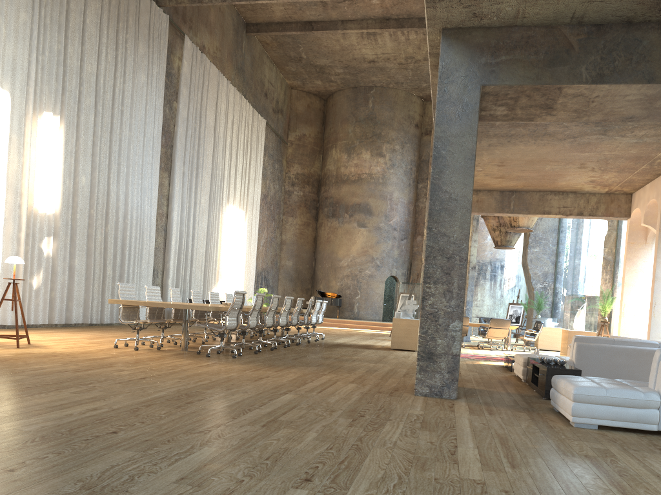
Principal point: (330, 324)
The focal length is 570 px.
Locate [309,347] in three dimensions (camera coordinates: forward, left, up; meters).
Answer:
(11.94, 0.44, -0.48)

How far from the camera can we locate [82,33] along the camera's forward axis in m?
12.5

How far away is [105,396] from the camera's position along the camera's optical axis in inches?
187

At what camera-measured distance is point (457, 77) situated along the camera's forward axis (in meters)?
5.88

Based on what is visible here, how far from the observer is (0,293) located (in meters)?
10.7

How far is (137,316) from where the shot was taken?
921cm

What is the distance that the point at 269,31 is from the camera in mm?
21689

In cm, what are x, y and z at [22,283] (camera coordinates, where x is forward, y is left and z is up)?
(1128, 612, 80)

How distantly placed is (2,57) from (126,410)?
9329 mm

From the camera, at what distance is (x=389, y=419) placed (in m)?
4.57

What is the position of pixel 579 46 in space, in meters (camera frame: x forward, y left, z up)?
(5.64, -2.47, 2.77)

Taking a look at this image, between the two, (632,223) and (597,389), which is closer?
(597,389)

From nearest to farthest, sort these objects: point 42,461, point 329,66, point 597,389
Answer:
point 42,461, point 597,389, point 329,66

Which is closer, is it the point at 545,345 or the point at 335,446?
the point at 335,446

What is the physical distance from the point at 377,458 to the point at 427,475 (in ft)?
1.21

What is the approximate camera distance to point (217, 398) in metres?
4.99

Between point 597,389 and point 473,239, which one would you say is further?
point 473,239

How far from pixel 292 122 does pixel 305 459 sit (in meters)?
27.4

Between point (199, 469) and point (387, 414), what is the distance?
222 cm

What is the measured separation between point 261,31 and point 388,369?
1818 centimetres

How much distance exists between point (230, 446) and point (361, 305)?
24226 mm

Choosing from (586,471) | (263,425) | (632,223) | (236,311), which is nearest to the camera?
(586,471)

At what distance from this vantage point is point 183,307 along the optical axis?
817cm
